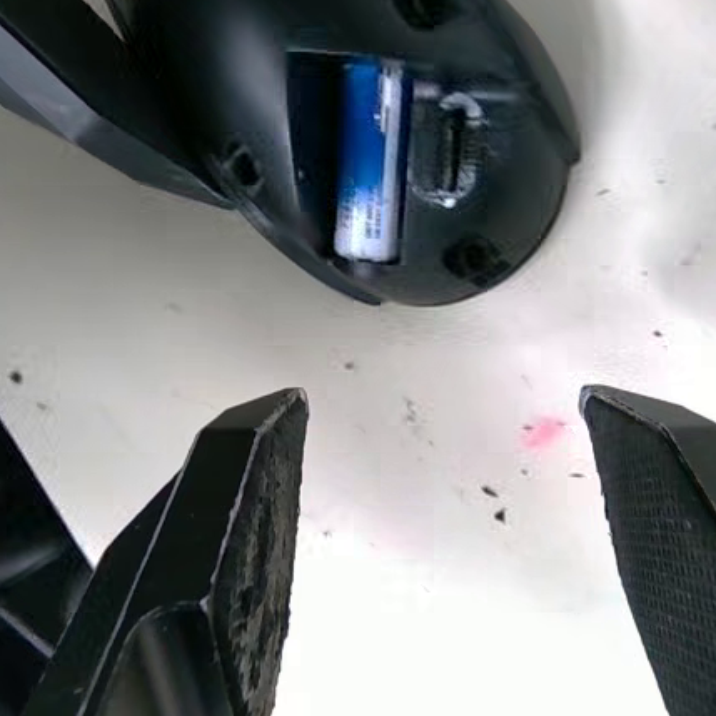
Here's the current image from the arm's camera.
how long the blue battery is? Answer: 33 mm.
How wide does the hand have to open to take the blue battery? Answer: 11 mm.
Let me check the distance from the receiver to the blue battery. Answer: 13 mm.
